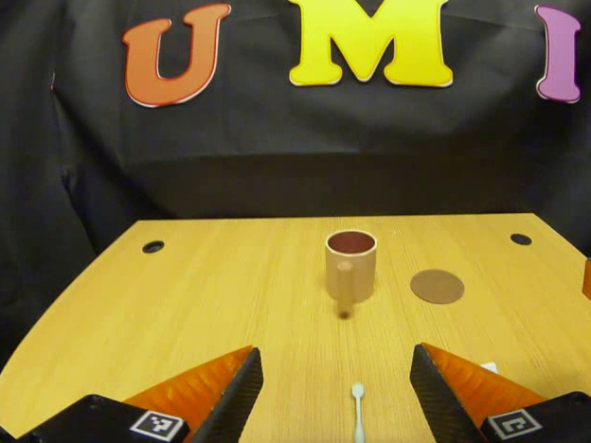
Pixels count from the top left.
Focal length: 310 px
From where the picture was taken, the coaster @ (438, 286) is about 0.417 m away.
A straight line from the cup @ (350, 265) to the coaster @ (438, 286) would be 0.163 m long.
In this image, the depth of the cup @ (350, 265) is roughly 0.370 m.
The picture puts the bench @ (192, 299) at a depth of 0.442 m.
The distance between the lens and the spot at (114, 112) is 0.629 m.
